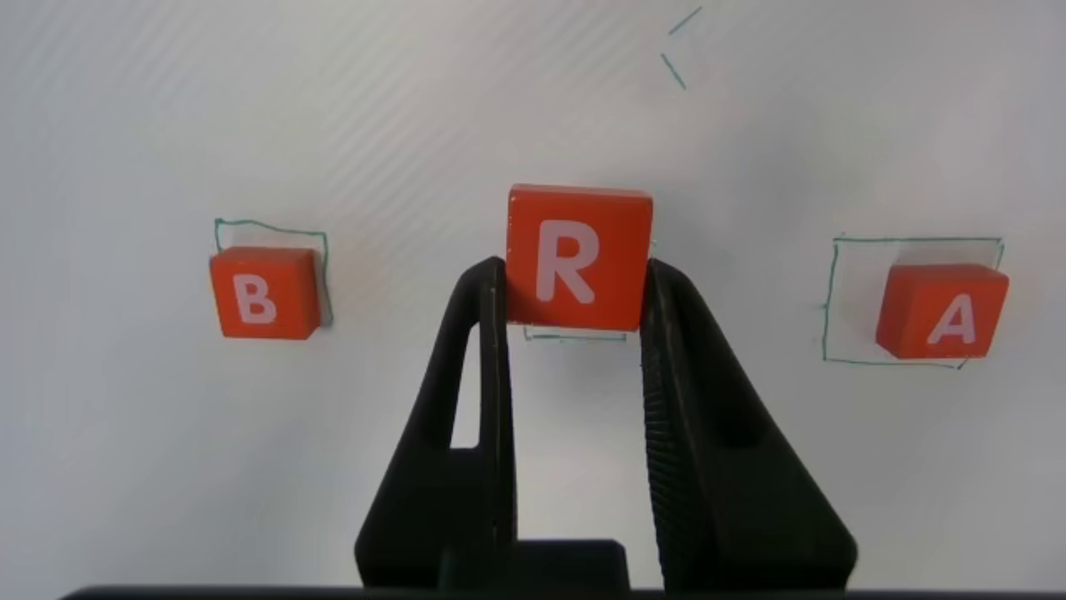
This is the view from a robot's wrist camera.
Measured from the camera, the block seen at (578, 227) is 11cm away.
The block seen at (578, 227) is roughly 3cm across.
